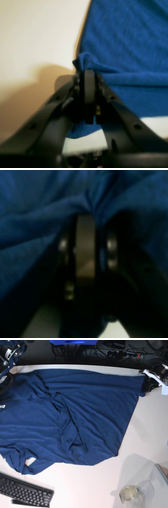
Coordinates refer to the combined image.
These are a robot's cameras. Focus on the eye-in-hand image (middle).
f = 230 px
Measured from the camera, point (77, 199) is 11 centimeters away.
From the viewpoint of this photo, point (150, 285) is 7 centimeters away.
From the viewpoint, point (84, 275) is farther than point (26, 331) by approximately 3 centimeters.
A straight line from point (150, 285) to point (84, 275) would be 3 centimeters long.
